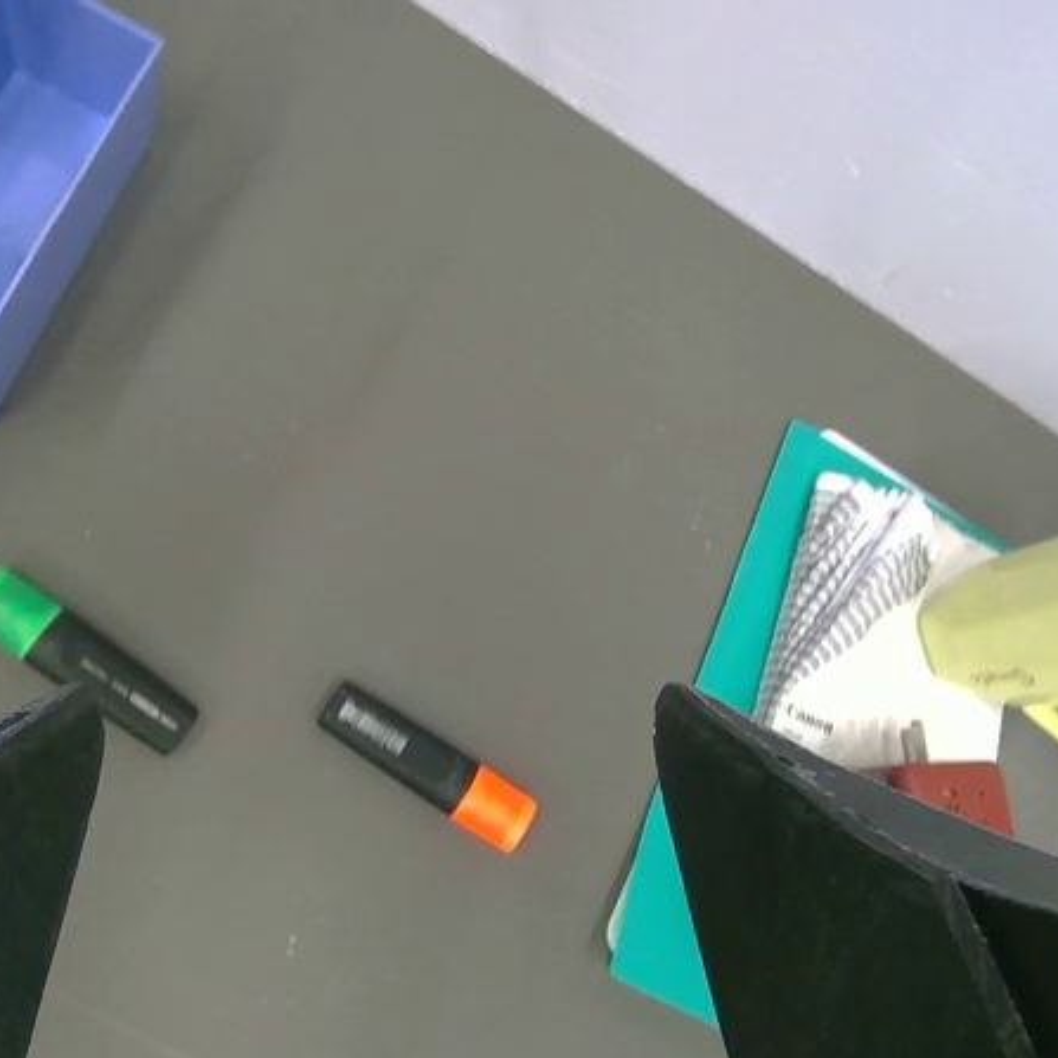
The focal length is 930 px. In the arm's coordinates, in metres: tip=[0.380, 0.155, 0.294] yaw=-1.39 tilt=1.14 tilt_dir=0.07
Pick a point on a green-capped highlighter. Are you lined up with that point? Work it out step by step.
Green-capped highlighter: at (8, 604)
Going straight down, the gripper lands at: (226, 775)
Offset right in the picture ≈ -0.095 m
Offset up in the picture ≈ 0.067 m
Picture right, in the arm's axes = (cos(yaw), sin(yaw)) = (cos(-1.39), sin(-1.39)) = (0.180, -0.984)
Picture up, in the arm's axes = (-sin(yaw), cos(yaw)) = (0.984, 0.180)
Move = offset right × picture right + offset up × picture up = -0.095 × (0.180, -0.984) + 0.067 × (0.984, 0.180) = (0.049, 0.106) m
Target = tip + move = (0.380, 0.155) + (0.049, 0.106) = (0.429, 0.261) m
Distance to move = √(0.049² + 0.106²) = 0.117 m
Lined up (within 0.02 m)? 0.117 ≥ 0.02, so no
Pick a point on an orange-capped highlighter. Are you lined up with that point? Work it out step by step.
Orange-capped highlighter: at (370, 727)
Going straight down, the gripper lands at: (226, 775)
Offset right in the picture ≈ 0.061 m
Offset up in the picture ≈ 0.021 m
Picture right, in the arm's axes = (cos(yaw), sin(yaw)) = (cos(-1.39), sin(-1.39)) = (0.180, -0.984)
Picture up, in the arm's axes = (-sin(yaw), cos(yaw)) = (0.984, 0.180)
Move = offset right × picture right + offset up × picture up = 0.061 × (0.180, -0.984) + 0.021 × (0.984, 0.180) = (0.032, -0.056) m
Target = tip + move = (0.380, 0.155) + (0.032, -0.056) = (0.412, 0.099) m
Distance to move = √(0.032² + (-0.056)²) = 0.064 m
Lined up (within 0.02 m)? 0.064 ≥ 0.02, so no
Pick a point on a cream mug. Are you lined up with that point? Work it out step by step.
Cream mug: at (1044, 628)
Going straight down, the gripper lands at: (226, 775)
Offset right in the picture ≈ 0.350 m
Offset up in the picture ≈ 0.065 m
Picture right, in the arm's axes = (cos(yaw), sin(yaw)) = (cos(-1.39), sin(-1.39)) = (0.180, -0.984)
Picture up, in the arm's axes = (-sin(yaw), cos(yaw)) = (0.984, 0.180)
Move = offset right × picture right + offset up × picture up = 0.350 × (0.180, -0.984) + 0.065 × (0.984, 0.180) = (0.127, -0.333) m
Target = tip + move = (0.380, 0.155) + (0.127, -0.333) = (0.507, -0.178) m
Distance to move = √(0.127² + (-0.333)²) = 0.356 m
Lined up (within 0.02 m)? 0.356 ≥ 0.02, so no
